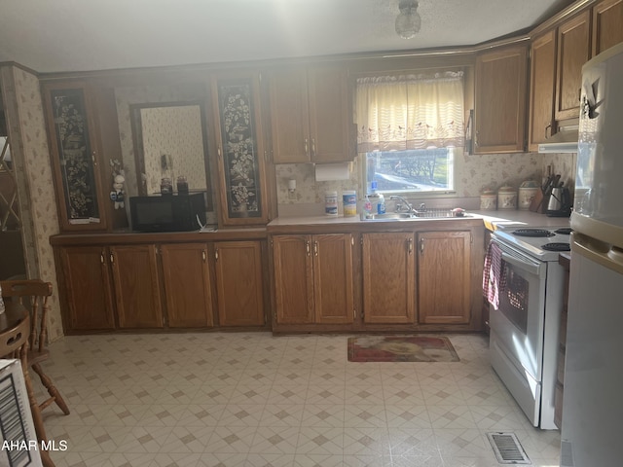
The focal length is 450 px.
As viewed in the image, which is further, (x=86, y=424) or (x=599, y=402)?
(x=86, y=424)

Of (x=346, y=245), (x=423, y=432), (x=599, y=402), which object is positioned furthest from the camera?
(x=346, y=245)

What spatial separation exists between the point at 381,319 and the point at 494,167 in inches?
64.8

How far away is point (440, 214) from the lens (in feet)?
12.6

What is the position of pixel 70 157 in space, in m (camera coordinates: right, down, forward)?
(-2.07, -0.66, 3.82)

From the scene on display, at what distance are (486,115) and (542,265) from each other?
68.0 inches

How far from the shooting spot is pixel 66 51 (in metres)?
3.09

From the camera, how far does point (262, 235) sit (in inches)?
143

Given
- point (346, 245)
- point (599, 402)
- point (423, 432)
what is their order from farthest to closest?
point (346, 245)
point (423, 432)
point (599, 402)

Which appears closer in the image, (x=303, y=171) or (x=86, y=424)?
(x=86, y=424)

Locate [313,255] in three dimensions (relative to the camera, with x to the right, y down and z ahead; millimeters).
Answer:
(19, 173, 3520)

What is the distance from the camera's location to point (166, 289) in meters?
3.76

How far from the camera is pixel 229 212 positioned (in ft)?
12.4

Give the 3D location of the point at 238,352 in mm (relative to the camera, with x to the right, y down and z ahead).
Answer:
(-553, 910, 3395)

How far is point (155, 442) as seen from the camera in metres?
2.34

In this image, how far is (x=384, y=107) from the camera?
381cm

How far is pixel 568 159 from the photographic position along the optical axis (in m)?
3.34

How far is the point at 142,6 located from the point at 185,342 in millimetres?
2459

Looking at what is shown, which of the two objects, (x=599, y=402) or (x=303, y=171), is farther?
(x=303, y=171)

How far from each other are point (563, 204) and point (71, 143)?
3.96m

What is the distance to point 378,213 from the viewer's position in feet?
12.7

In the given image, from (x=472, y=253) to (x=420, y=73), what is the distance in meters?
1.56

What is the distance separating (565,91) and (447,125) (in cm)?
111
